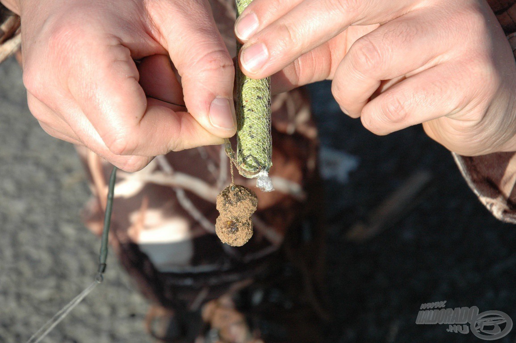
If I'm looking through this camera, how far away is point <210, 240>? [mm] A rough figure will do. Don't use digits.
Four hundred twenty-nine millimetres
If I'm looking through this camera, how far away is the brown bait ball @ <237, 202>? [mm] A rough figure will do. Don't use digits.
Two hundred ninety millimetres
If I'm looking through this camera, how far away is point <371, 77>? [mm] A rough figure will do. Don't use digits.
Three hundred one millimetres
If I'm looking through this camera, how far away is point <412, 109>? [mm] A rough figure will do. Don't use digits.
Two hundred ninety-six millimetres
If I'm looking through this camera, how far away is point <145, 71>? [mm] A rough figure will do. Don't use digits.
Two hundred ninety-four millimetres
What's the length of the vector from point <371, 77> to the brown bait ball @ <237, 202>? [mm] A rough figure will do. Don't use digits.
Ninety-two millimetres
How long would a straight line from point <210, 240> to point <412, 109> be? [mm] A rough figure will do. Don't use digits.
One hundred ninety-one millimetres
